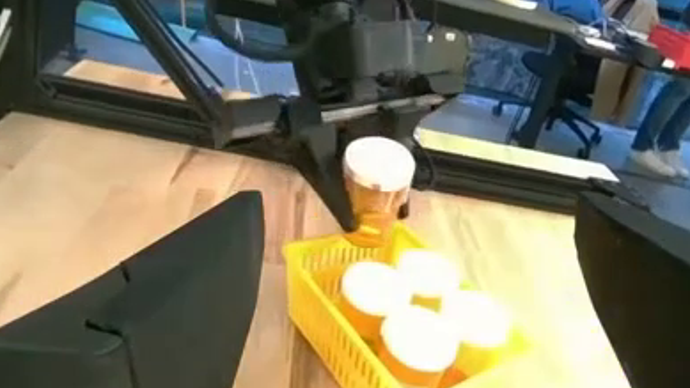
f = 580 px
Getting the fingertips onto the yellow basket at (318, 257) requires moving 2.0 inches to the left, 7.2 inches down and 9.9 inches forward.
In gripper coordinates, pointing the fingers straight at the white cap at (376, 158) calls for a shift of 0.4 inches to the left and 4.2 inches down.
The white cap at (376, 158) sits 10.7 inches from the gripper's fingertips.
